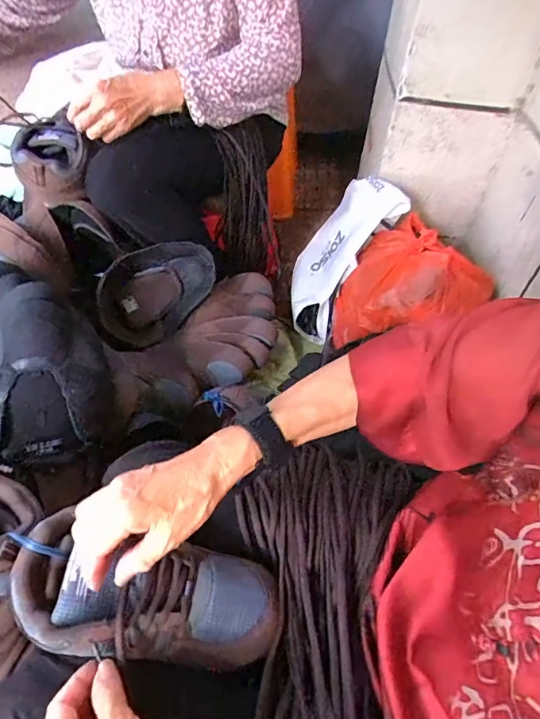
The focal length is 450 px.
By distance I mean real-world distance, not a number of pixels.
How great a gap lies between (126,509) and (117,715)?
0.413ft

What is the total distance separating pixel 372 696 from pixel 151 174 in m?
0.843

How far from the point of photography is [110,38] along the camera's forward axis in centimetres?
81.0

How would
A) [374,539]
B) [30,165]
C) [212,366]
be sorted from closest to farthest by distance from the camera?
[374,539] < [30,165] < [212,366]

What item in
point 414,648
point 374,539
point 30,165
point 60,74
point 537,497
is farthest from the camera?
point 60,74

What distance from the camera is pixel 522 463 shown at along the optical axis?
12.60 inches

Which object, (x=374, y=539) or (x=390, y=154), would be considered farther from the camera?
(x=390, y=154)

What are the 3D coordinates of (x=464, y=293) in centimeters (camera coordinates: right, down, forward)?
(36.8, -12.6, 84.7)

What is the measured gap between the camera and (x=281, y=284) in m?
1.153

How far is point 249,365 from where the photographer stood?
85.9 cm

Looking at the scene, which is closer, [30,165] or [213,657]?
[213,657]

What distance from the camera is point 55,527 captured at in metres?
0.387

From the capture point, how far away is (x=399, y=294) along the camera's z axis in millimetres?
833

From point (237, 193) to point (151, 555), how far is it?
0.757 m

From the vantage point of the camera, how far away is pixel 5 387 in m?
0.544

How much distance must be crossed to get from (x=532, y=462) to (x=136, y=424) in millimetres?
500

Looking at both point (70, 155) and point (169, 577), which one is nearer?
point (169, 577)

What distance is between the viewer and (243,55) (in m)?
0.683

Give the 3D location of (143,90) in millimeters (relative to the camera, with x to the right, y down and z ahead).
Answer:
(-191, -405, 674)

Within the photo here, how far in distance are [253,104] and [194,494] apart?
670 mm

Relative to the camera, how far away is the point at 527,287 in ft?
2.534

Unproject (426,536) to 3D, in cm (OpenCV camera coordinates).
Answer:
(13.3, 15.1, 38.1)

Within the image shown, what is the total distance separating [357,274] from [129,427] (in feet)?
1.802
